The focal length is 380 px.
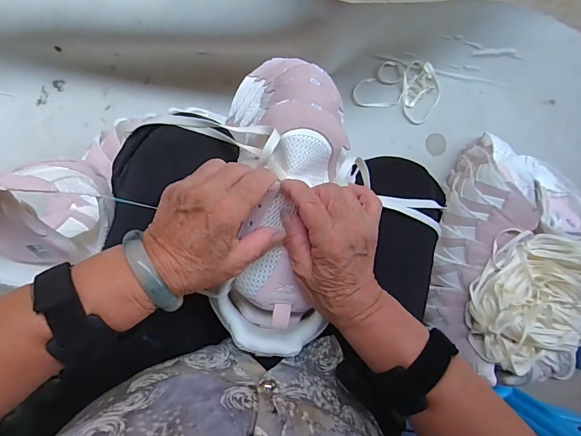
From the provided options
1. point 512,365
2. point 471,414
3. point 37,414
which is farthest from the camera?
point 512,365

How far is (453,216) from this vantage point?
2.304 ft

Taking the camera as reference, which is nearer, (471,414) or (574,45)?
(471,414)

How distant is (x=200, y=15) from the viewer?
65.6 centimetres

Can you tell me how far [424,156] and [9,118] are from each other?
0.89 meters

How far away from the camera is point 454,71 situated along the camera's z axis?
2.859 ft

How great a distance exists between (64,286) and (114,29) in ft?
2.04

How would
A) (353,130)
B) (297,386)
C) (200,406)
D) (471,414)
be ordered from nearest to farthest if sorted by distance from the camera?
1. (200,406)
2. (471,414)
3. (297,386)
4. (353,130)

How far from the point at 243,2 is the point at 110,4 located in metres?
0.24

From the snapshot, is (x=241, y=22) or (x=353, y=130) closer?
(x=241, y=22)

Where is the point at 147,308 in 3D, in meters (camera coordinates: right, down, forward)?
(-0.100, 0.063, 0.260)

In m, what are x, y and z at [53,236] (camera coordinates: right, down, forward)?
(-0.226, 0.018, 0.354)

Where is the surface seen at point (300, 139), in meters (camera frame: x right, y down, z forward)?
(0.009, -0.070, 0.337)

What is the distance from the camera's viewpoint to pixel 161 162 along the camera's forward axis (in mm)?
363

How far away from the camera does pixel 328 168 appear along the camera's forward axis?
368mm

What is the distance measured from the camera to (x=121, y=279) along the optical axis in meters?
0.25

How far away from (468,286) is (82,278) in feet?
2.01

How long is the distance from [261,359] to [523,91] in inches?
35.80

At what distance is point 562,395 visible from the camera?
36.05 inches

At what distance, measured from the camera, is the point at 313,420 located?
0.844 feet

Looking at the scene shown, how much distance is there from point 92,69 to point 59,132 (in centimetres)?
15.1

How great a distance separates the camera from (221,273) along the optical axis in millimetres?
279

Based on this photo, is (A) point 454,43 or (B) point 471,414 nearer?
(B) point 471,414
